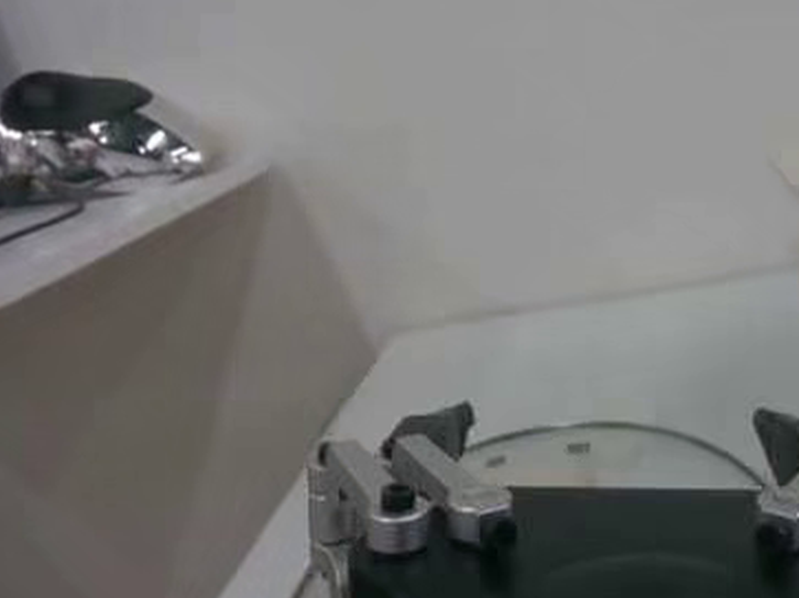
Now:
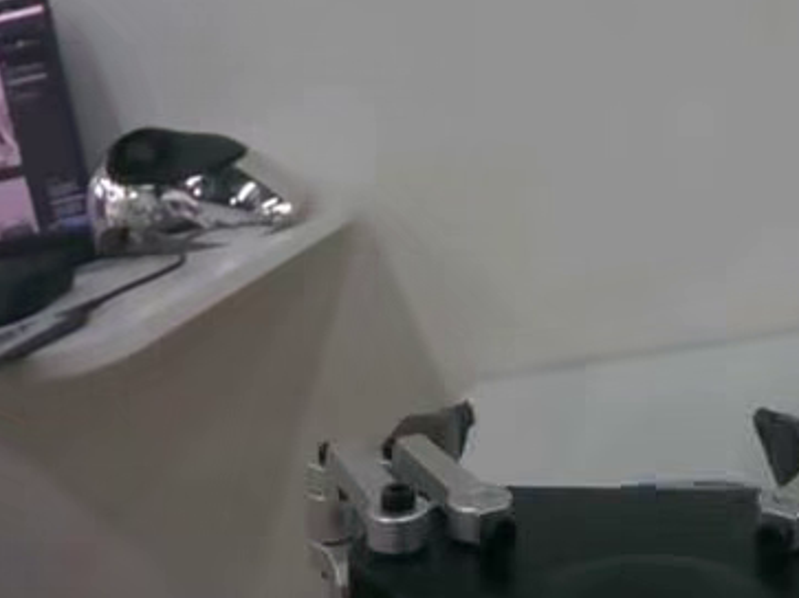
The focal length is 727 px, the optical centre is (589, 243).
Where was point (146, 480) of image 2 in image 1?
[63, 433]
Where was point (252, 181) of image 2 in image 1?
[159, 129]
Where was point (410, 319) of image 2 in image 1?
[330, 270]
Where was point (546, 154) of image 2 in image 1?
[465, 105]
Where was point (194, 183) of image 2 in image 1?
[98, 130]
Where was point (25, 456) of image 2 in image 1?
out of view
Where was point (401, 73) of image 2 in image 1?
[315, 19]
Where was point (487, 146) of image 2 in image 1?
[405, 95]
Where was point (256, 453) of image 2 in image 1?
[177, 405]
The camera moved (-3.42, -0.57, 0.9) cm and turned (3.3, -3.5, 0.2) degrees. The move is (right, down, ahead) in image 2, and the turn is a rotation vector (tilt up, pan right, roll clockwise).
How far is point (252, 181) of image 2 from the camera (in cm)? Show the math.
Same point in image 1: (159, 129)
Lens distortion: small
Corrected for the turn = (159, 129) rotated by (-3.3, 3.5, -0.2) degrees = (219, 176)
Parallax in x = 219 - 252 = -33 px
Pixels from centre = 219 - 589 = -370 px
Depth = (focal length · move right - pixels from centre · move ahead) / parallax = (727 · (-3.42) - (-370) · 0.9) / (-33) = (-2486.34 - (-333)) / (-33) = -2153.34 / (-33) = 65.3 cm
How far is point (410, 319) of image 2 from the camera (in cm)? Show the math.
Same point in image 1: (330, 270)
Lens distortion: small
Corrected for the turn = (330, 270) rotated by (-3.3, 3.5, -0.2) degrees = (378, 312)
Parallax in x = 378 - 410 = -32 px
Pixels from centre = 378 - 589 = -211 px
Depth = (focal length · move right - pixels from centre · move ahead) / parallax = (727 · (-3.42) - (-211) · 0.9) / (-32) = (-2486.34 - (-189.9)) / (-32) = -2296.44 / (-32) = 71.8 cm
